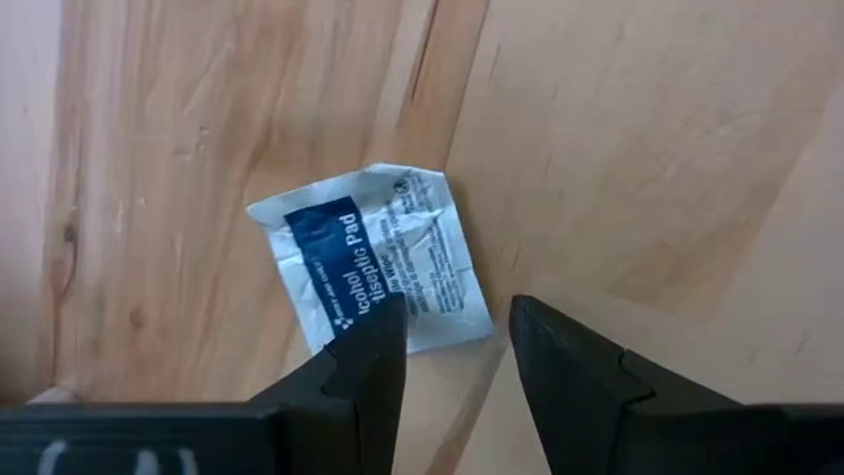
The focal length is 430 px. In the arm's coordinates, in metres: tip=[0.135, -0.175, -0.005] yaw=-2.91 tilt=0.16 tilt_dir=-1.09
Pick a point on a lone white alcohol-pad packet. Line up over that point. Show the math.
Lone white alcohol-pad packet: at (376, 269)
Spot straight below the gripper: (463, 309)
Offset right in the image ≈ -0.023 m
Offset up in the image ≈ 0.010 m
Image right, in the arm's axes = (cos(yaw), sin(yaw)) = (cos(-2.91), sin(-2.91)) = (-0.973, -0.230)
Image up, in the arm's axes = (-sin(yaw), cos(yaw)) = (0.230, -0.973)
Move = offset right * image right + offset up * image up = -0.023 * (-0.973, -0.230) + 0.010 * (0.230, -0.973) = (0.025, -0.004) m
New position = tip + move = (0.135, -0.175) + (0.025, -0.004) = (0.160, -0.179) m
Length of the move = sqrt(0.025^2 + (-0.004)^2) = 0.025 m
Lined up before moving (within 0.02 m)? 0.025 >= 0.02, so no
